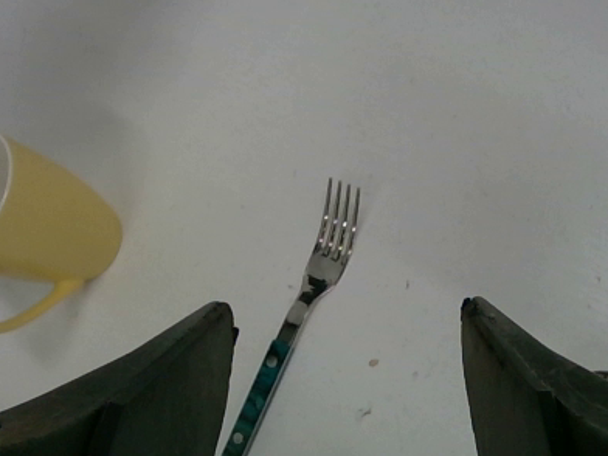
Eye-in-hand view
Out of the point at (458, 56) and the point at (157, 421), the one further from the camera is the point at (458, 56).
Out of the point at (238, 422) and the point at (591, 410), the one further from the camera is the point at (238, 422).
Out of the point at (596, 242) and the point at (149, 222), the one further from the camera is the point at (149, 222).
